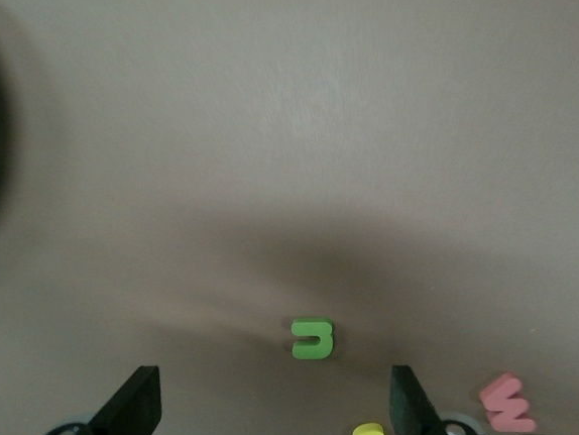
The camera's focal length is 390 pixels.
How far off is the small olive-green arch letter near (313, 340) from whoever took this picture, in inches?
Relative to the camera, the small olive-green arch letter near (313, 340) sits at a depth of 9.3 in.
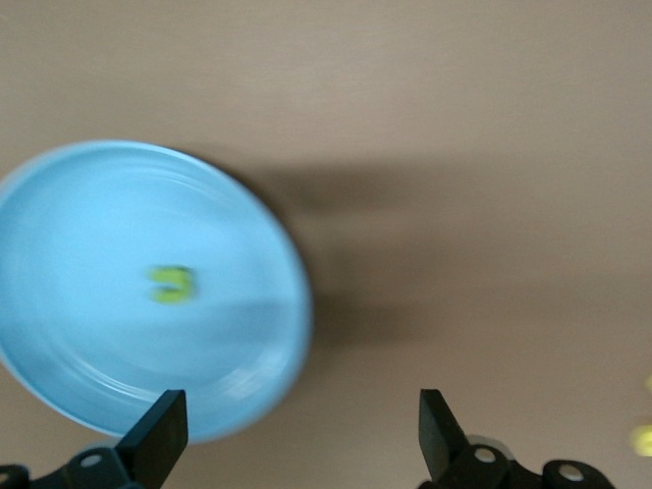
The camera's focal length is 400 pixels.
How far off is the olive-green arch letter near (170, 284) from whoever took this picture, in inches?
Relative to the camera, the olive-green arch letter near (170, 284) sits at a depth of 9.9 in.
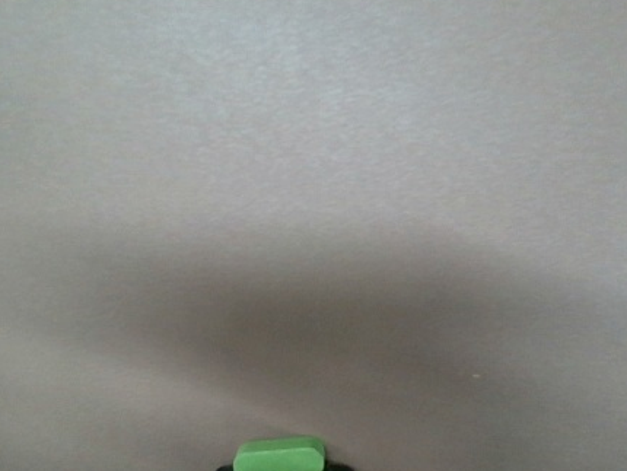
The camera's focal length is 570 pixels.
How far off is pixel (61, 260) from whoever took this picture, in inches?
Relative to the camera, pixel (61, 260) sits at a depth of 5.8 in.
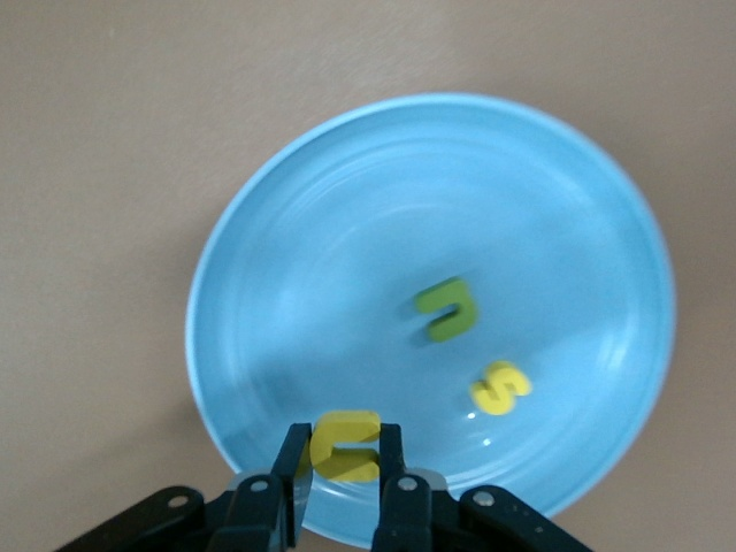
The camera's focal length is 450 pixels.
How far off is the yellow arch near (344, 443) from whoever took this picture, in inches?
Relative to the camera, the yellow arch near (344, 443) sits at a depth of 5.8 in.
